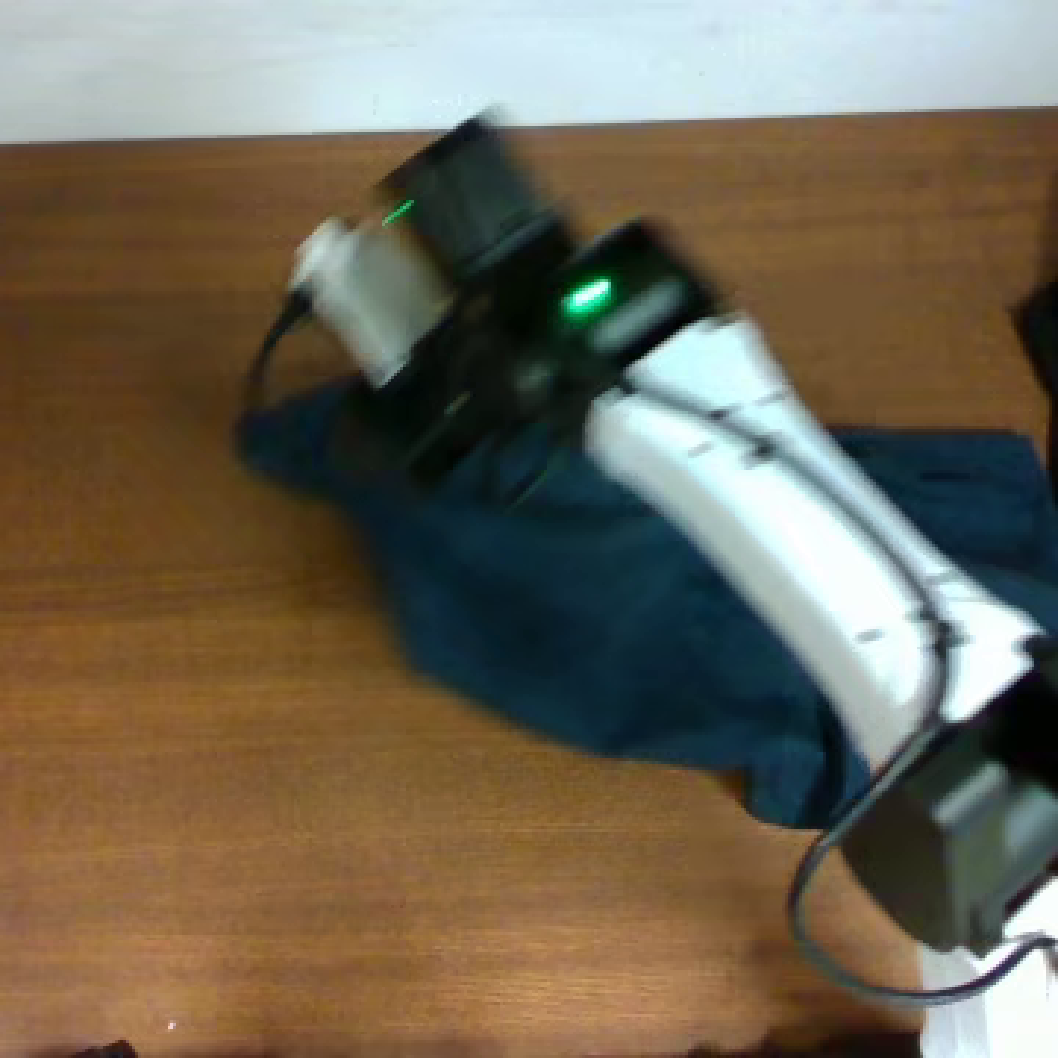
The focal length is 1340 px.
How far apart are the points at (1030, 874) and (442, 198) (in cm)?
35.6
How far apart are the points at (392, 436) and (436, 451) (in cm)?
2.7
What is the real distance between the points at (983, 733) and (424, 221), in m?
0.32
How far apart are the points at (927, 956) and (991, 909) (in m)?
0.11
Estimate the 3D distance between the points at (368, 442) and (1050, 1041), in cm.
43.1
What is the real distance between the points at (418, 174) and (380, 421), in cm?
13.5
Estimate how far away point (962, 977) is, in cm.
57.8
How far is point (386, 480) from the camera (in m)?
0.67
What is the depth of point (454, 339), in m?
0.63
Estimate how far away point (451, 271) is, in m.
0.59
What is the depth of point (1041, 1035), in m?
0.62
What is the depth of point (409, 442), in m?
0.67
